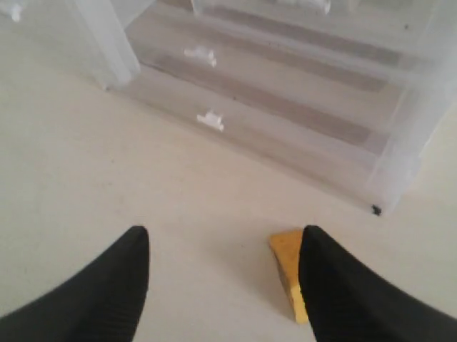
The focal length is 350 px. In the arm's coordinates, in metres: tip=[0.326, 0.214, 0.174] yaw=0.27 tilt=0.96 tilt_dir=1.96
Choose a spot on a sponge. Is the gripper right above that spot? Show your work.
Sponge: at (289, 274)
Spot straight below the gripper: (260, 328)
Gap right in the picture ≈ 0.024 m
Gap up in the picture ≈ 0.031 m
Picture right, in the arm's axes = (cos(yaw), sin(yaw)) = (cos(0.27), sin(0.27)) = (0.964, 0.267)
Picture up, in the arm's axes = (-sin(yaw), cos(yaw)) = (-0.267, 0.964)
Move = gap right · picture right + gap up · picture up = 0.024 · (0.964, 0.267) + 0.031 · (-0.267, 0.964) = (0.015, 0.036) m
Goal = tip + move = (0.326, 0.214) + (0.015, 0.036) = (0.341, 0.250) m
Distance to move = √(0.015² + 0.036²) = 0.039 m
Lined up (within 0.02 m)? 0.039 ≥ 0.02, so no
